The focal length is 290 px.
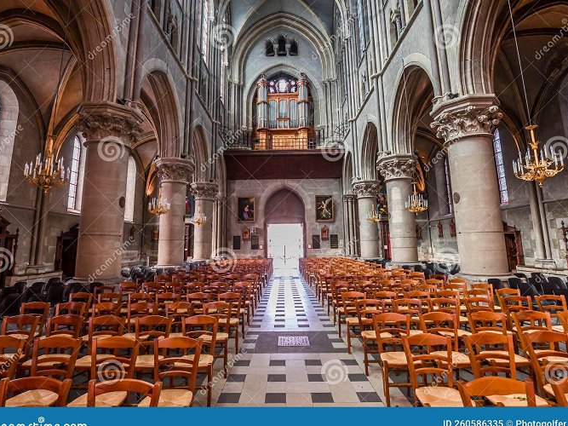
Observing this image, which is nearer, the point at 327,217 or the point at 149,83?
the point at 149,83

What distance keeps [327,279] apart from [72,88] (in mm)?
15969

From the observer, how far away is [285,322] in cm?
724

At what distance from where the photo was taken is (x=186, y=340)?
2.91m

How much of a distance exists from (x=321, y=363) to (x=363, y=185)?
14422 millimetres

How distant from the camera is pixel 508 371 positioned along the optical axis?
3.16m

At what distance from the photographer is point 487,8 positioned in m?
7.70

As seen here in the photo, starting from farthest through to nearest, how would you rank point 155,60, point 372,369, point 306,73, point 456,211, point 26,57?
point 306,73 > point 26,57 > point 155,60 > point 456,211 > point 372,369

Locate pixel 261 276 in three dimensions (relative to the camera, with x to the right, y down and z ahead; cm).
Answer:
(-98, 269, 1238)

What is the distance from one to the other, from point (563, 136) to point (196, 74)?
1798cm

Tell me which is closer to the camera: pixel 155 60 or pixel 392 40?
pixel 155 60

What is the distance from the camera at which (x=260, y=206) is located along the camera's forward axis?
80.9ft

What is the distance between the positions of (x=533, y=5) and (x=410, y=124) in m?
5.19

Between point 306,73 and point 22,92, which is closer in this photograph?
point 22,92

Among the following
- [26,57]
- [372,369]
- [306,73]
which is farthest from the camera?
[306,73]

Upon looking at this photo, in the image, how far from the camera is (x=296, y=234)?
28.0m

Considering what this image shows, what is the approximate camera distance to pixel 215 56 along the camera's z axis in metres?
20.9

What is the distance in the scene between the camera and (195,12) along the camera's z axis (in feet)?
51.5

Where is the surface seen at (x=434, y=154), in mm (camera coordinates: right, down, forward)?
(12043, -4661, 23643)

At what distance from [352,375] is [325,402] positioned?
0.88 m

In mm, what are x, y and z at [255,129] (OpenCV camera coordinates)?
(-2727, -7991, 28179)

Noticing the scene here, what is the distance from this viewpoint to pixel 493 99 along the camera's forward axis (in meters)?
7.75

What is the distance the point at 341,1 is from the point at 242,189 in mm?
16356
